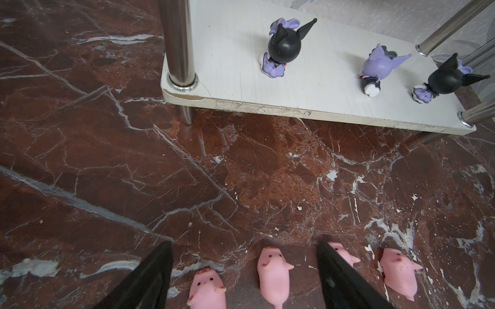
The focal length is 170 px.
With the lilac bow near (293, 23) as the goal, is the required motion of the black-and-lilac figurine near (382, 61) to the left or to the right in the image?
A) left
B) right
A
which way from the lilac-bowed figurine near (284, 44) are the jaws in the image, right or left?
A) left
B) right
A
